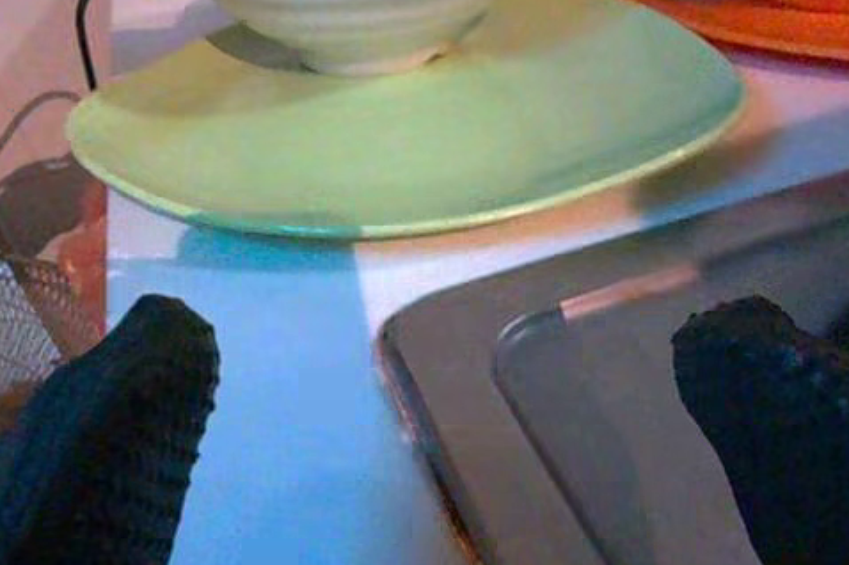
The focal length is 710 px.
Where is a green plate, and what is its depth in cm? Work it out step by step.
Location: (576, 91)
Edges: (94, 174), (720, 55)
Size in the image = sqrt((720 - 94)^2 + (174 - 55)^2) = 637 px
Physical size ≈ 20.5 cm
Depth = focal length * physical size / size in the image = 710 * 20.5 / 637 = 22.8 cm
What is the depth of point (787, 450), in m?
0.076
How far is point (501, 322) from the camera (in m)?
0.165
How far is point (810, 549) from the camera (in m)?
0.073
